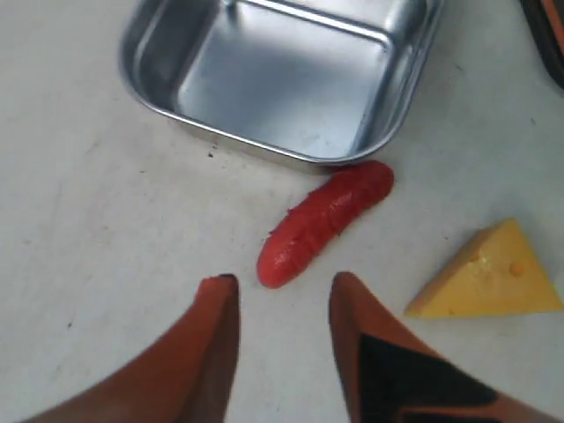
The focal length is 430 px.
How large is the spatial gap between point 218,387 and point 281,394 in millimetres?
152

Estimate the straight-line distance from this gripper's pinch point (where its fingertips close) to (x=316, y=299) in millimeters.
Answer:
122

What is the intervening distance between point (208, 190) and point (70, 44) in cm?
13.8

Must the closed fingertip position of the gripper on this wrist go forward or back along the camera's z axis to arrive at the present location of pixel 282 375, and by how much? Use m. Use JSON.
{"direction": "forward", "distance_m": 0.108}

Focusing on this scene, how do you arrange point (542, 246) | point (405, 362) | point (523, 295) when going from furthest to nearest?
1. point (542, 246)
2. point (523, 295)
3. point (405, 362)

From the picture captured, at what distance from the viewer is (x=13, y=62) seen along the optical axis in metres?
0.284

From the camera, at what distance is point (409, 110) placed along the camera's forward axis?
267mm

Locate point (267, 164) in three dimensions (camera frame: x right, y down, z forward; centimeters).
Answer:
(-0.8, -1.6, 25.8)

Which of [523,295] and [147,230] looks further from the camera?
[147,230]

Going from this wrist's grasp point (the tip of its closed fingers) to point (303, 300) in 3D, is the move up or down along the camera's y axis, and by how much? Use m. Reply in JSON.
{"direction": "down", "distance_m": 0.028}

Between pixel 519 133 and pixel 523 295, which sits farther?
pixel 519 133

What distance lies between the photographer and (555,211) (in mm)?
248

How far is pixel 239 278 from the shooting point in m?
0.241

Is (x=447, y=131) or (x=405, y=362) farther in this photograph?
(x=447, y=131)

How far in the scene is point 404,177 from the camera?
25.5cm

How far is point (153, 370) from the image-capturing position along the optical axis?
72mm

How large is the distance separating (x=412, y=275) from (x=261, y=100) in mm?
137

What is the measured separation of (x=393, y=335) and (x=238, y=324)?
0.043 metres

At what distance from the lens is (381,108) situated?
0.263 metres

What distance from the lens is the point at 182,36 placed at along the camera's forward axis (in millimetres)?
263

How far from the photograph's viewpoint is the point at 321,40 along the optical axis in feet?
0.928

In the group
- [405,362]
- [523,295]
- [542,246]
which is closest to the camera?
[405,362]

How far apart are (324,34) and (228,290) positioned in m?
0.224

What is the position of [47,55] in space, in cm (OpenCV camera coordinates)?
(-15.2, -8.9, 28.5)

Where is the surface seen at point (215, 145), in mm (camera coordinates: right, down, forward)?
(-40, -28, 263)

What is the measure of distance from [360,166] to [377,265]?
56 mm

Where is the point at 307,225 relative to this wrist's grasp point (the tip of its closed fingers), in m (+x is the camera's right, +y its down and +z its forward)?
(0.013, -0.015, 0.105)
